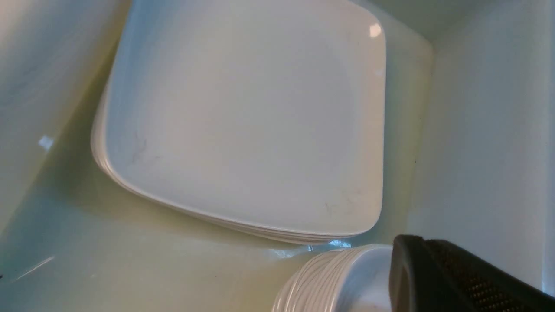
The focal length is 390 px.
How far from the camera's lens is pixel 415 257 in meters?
0.099

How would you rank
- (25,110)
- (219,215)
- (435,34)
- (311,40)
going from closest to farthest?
1. (25,110)
2. (219,215)
3. (311,40)
4. (435,34)

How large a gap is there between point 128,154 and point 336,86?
0.200 m

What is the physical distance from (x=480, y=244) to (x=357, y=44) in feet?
0.711

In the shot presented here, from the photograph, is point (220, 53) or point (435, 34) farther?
point (435, 34)

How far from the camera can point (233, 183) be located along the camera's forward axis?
31.0 cm

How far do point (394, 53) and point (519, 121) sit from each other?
179 millimetres

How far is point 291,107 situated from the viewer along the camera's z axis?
0.352 metres

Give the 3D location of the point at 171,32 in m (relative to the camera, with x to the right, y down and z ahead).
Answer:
(-0.088, -0.105, 0.320)

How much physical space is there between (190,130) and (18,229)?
138 millimetres

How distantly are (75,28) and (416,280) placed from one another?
0.253m

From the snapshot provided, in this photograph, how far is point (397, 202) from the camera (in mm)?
420

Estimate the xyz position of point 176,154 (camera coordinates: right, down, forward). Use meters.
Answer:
(-0.078, -0.005, 0.298)

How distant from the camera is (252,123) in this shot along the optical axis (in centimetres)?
33.3

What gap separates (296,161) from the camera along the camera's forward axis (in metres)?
0.338

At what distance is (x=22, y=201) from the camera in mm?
279

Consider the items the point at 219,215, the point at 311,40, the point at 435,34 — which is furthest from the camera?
the point at 435,34

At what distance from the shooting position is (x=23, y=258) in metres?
0.274

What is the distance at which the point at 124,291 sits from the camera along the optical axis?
29.1 centimetres

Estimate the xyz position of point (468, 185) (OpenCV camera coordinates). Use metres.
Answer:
(0.178, 0.023, 0.369)

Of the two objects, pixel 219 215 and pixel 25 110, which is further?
pixel 219 215

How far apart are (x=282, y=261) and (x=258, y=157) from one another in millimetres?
95
